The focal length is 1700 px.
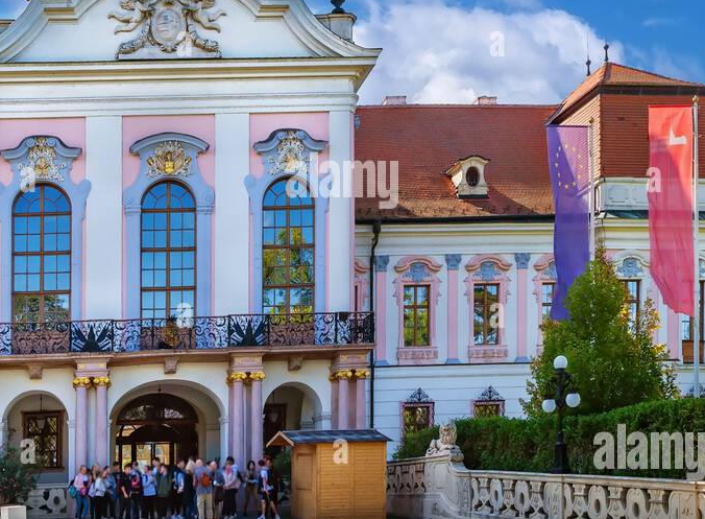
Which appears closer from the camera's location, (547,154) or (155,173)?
(155,173)

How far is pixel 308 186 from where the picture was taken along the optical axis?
40.3 metres

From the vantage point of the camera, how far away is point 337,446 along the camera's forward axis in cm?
3102

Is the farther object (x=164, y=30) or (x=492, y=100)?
(x=492, y=100)

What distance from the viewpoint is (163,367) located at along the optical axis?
38.9 m

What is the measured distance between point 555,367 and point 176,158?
15.6 metres

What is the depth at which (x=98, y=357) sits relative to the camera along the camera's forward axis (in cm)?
3832

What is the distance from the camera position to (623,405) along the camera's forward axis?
28623mm

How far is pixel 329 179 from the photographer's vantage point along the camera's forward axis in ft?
132

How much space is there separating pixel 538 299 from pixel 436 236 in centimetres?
312

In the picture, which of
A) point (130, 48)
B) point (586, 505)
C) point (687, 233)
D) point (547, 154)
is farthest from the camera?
point (547, 154)

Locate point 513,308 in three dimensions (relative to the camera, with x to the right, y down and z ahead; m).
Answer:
(4.19, 1.27, 44.24)

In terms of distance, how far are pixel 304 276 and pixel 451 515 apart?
468 inches

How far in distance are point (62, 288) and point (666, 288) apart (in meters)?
15.0

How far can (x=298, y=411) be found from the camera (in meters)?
41.8

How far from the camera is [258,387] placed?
3851 cm

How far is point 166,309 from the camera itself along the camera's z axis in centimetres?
3994

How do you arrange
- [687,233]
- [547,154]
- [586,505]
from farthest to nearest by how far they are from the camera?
[547,154] > [687,233] > [586,505]

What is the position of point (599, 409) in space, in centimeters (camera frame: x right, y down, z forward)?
(422, 257, 2919)

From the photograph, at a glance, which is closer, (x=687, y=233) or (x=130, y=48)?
(x=687, y=233)

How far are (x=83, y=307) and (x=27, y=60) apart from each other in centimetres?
595

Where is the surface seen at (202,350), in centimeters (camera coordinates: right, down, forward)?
(-339, 205, 3849)

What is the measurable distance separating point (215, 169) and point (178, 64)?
2.62 meters
